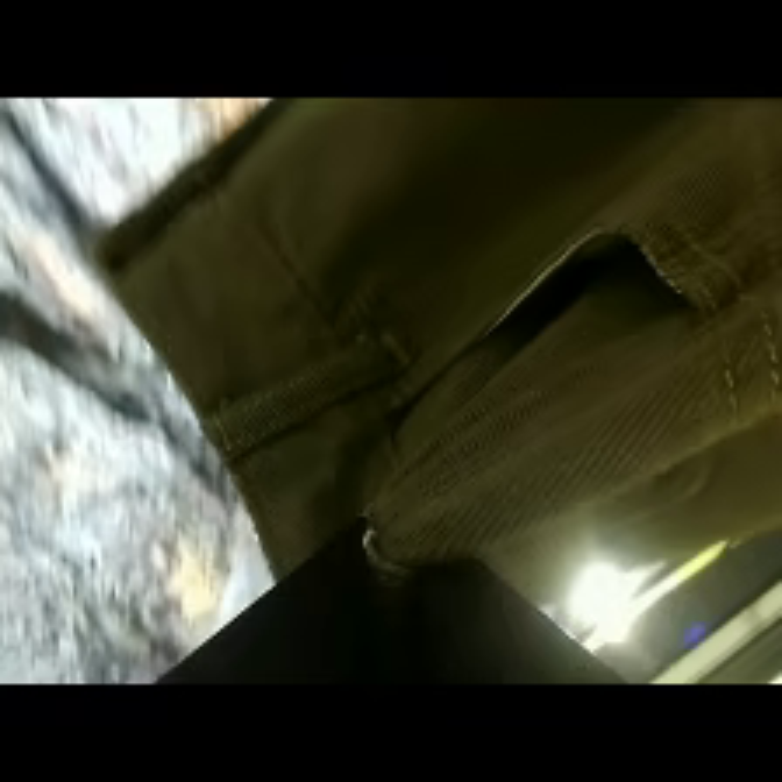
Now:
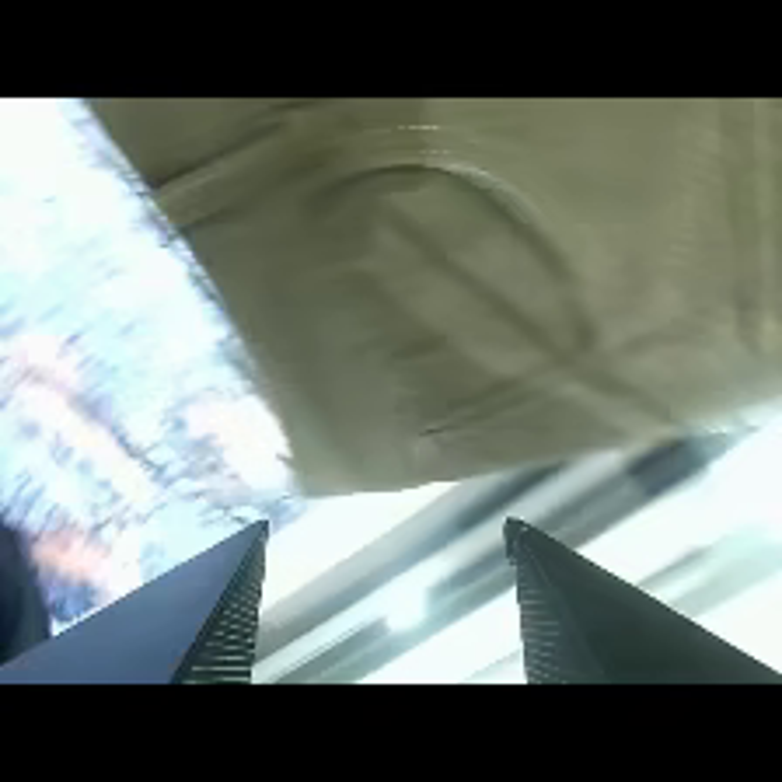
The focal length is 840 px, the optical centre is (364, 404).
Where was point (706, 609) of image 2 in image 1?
out of view
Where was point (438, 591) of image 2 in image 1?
out of view
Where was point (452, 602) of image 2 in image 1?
out of view
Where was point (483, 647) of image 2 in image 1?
out of view
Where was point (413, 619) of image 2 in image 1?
out of view
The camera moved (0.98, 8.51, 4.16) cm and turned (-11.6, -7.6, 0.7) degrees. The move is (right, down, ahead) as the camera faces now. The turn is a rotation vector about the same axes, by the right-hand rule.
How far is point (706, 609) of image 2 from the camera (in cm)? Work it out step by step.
Match in image 1: out of view, so can't triangulate
Depth by eye: about 34.1 cm
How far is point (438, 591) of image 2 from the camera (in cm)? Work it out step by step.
Match in image 1: out of view, so can't triangulate
Depth by eye: about 35.9 cm
